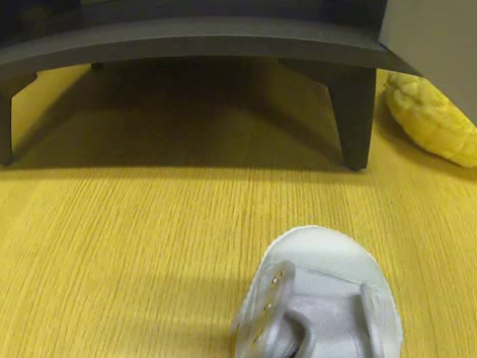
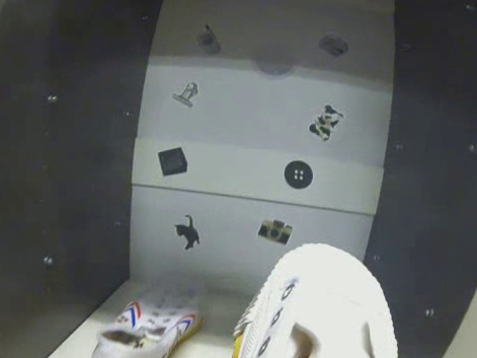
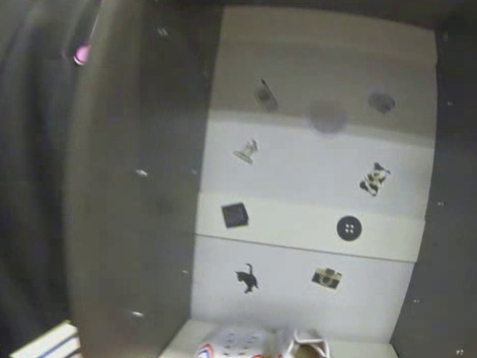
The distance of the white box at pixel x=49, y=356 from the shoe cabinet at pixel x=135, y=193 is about 37.9 centimeters.
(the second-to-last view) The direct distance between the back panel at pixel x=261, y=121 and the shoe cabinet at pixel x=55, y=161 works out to 25.9 centimeters.
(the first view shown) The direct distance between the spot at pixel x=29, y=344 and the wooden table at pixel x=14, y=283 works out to 5.3 centimeters.
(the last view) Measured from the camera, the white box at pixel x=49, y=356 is 39.0 centimeters away.
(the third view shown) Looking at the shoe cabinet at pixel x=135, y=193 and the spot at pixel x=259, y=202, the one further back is the spot at pixel x=259, y=202.
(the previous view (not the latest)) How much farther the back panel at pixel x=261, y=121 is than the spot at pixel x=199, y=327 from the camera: 9.0 centimeters.
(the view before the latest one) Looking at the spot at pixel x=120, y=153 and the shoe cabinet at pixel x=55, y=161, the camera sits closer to the shoe cabinet at pixel x=55, y=161.
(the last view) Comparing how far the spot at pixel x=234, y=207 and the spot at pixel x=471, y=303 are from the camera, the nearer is the spot at pixel x=471, y=303.
